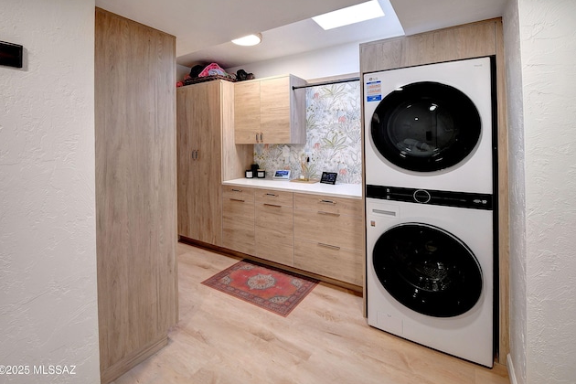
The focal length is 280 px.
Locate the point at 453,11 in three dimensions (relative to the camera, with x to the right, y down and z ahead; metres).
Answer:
(0.92, -1.00, 1.54)

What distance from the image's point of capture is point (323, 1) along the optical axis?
1459 mm

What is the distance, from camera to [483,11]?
153cm

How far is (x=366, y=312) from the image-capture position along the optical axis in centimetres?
218

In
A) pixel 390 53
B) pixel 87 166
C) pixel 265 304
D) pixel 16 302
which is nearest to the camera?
pixel 16 302

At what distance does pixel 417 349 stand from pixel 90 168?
7.18 feet

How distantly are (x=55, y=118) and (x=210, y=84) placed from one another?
2.49 metres

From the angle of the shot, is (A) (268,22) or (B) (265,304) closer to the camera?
(A) (268,22)

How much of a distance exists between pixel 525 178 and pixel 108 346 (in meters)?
2.30

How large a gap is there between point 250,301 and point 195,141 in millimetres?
2137

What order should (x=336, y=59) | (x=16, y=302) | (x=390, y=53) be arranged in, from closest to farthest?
(x=16, y=302)
(x=390, y=53)
(x=336, y=59)

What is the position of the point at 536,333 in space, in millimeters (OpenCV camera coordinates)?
(1108, 630, 1234)

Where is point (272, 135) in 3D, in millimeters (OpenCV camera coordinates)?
(-186, -655, 3236)

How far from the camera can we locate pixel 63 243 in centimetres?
116

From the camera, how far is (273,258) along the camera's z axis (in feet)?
10.0

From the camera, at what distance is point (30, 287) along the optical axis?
1.06 m

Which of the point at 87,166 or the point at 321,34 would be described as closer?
the point at 87,166

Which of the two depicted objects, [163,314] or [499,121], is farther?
[163,314]

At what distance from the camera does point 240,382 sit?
1610mm

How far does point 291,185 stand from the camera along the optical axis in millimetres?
3096

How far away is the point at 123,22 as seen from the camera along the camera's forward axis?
157 cm

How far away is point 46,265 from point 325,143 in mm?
2727

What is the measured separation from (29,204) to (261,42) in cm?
265
